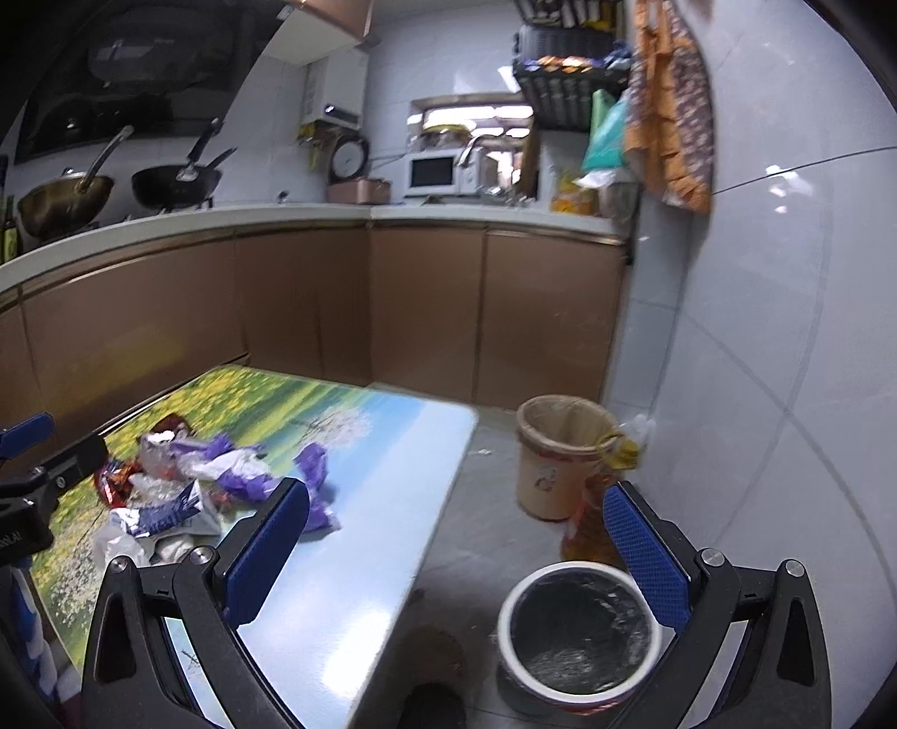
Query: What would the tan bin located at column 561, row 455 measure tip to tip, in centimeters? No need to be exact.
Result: About 36 cm.
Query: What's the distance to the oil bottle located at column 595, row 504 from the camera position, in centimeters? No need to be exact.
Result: About 67 cm.
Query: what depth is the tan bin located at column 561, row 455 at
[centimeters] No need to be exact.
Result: About 77 cm.
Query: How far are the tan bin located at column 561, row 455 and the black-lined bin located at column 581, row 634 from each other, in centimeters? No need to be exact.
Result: About 41 cm.
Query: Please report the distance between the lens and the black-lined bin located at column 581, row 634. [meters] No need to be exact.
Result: About 0.48 m.
